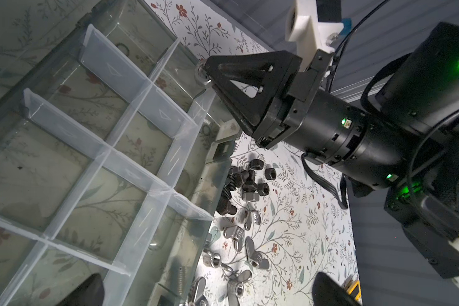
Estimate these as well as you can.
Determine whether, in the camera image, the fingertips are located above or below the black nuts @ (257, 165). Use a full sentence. The fingertips appear below the black nuts @ (257, 165) in the camera image.
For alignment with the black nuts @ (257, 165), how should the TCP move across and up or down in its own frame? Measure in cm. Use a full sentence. To line the gripper up with the black nuts @ (257, 165) in its own frame, it should move 8.9 cm to the right and 7.2 cm down.
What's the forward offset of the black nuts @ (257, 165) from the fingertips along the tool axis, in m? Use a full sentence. Ignoring sideways offset, the black nuts @ (257, 165) is ahead of the fingertips along the gripper's axis by 0.256 m.
